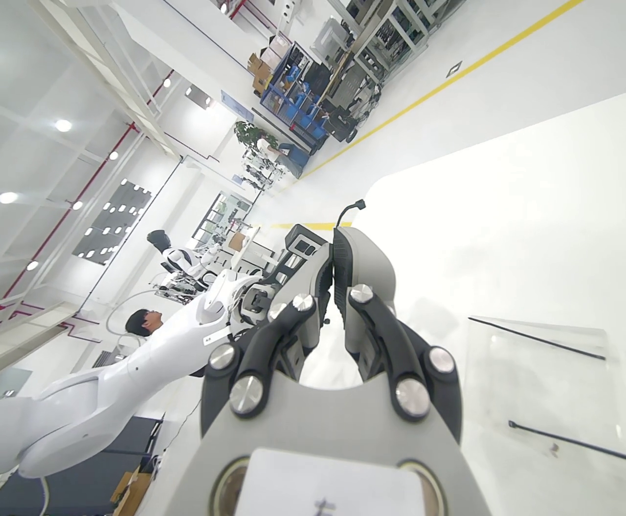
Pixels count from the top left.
[INFO] closer to camera (the surface at (281, 178) vs the surface at (509, 204)): the surface at (509, 204)
[INFO] the surface at (500, 144) camera range: 1.2 ft
[INFO] depth of the surface at (459, 33): 7.6 ft
[INFO] the surface at (445, 64)–the surface at (509, 204) distance: 9.1 ft
[INFO] lens-to-surface at (431, 91) distance: 7.2 ft
[INFO] relative depth the surface at (283, 96) wrt the surface at (445, 64): 6.5 ft
